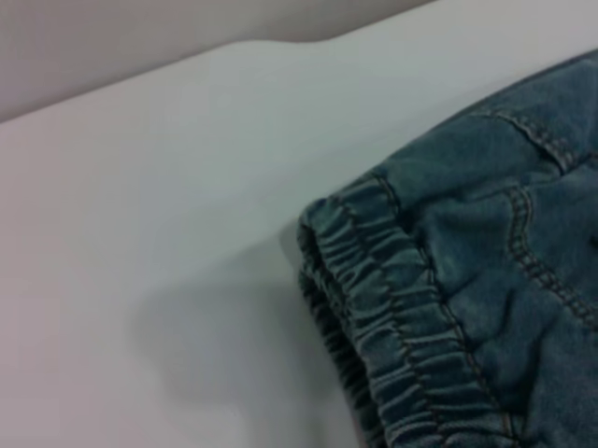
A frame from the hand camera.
Which of the point at (68, 21) and the point at (159, 369) is at the front, depth-wise?
the point at (159, 369)
Find the depth of the point at (268, 148). I need it in centimetres.
30 centimetres
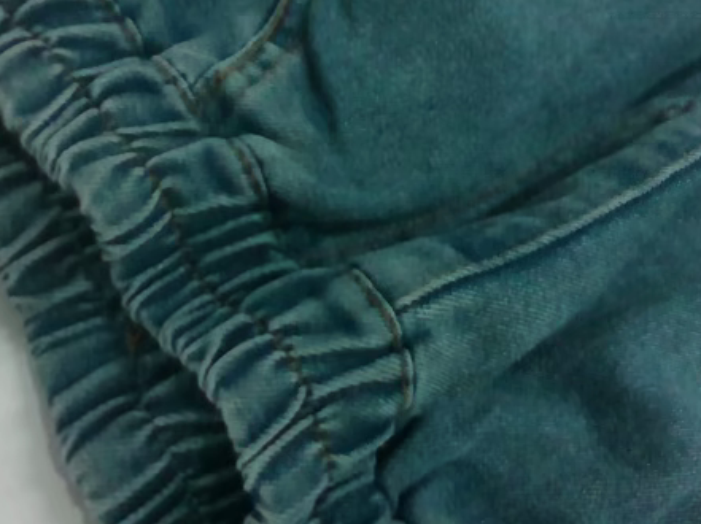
Find the depth of the point at (212, 242). I need it in centimetres.
21 centimetres
